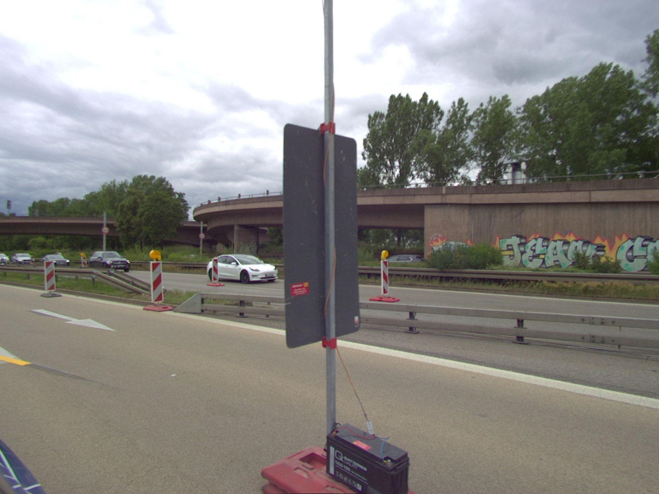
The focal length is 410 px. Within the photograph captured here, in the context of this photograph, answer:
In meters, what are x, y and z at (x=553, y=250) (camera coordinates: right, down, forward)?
(13.75, 0.22, 25.39)

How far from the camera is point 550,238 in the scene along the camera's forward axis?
25.4 meters

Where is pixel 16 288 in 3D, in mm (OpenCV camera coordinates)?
(-14462, 1857, 18845)

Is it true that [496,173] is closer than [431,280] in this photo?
No

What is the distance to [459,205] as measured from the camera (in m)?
29.4

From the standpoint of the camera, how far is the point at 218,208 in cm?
5342

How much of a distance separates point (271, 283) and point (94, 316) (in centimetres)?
1063

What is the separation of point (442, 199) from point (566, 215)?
26.2ft

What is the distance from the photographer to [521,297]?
1351 cm

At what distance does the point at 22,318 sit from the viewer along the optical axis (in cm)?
962

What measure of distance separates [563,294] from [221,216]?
170ft

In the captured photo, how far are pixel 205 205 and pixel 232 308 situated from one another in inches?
2021

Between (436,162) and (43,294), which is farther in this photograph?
(436,162)

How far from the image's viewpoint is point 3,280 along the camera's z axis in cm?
2178

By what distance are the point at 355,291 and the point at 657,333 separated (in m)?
10.0

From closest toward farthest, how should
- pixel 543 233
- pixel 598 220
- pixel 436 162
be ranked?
pixel 598 220
pixel 543 233
pixel 436 162

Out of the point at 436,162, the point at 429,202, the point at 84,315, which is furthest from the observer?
the point at 436,162

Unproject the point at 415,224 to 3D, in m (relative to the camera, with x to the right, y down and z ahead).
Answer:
(7.16, -1.76, 34.12)

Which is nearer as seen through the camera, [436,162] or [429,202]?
[429,202]

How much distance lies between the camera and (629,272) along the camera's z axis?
14.2 metres

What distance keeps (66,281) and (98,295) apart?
650cm

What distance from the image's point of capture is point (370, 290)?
53.5ft

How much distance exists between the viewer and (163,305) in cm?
1088
